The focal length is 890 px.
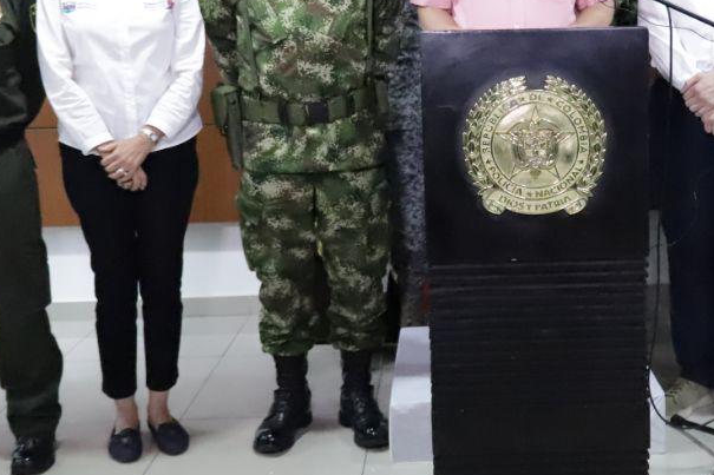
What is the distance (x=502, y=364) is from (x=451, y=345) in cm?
13

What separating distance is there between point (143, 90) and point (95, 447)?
1167 mm

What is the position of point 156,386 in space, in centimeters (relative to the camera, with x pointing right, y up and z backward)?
(-62, -46, -299)

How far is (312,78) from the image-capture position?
2.62 m

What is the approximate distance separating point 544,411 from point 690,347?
942mm

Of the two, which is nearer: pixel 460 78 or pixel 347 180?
pixel 460 78

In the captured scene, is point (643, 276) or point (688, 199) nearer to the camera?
point (643, 276)

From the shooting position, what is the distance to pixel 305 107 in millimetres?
2629

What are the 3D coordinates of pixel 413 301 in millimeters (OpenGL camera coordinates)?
(224, -241, -3455)

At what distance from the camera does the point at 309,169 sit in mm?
2663

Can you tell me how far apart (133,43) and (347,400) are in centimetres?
129

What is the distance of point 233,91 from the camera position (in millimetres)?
2734

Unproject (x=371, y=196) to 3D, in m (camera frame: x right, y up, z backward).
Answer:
(0.05, 0.13, -2.72)

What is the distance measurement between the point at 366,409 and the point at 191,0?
138 cm

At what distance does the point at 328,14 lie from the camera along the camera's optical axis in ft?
8.51

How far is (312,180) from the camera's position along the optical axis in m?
2.71

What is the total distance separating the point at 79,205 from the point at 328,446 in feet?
3.46

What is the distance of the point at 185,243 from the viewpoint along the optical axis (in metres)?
4.36

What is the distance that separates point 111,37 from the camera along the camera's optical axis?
8.74 feet

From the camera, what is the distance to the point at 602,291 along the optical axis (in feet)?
6.64

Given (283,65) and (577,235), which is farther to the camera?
(283,65)
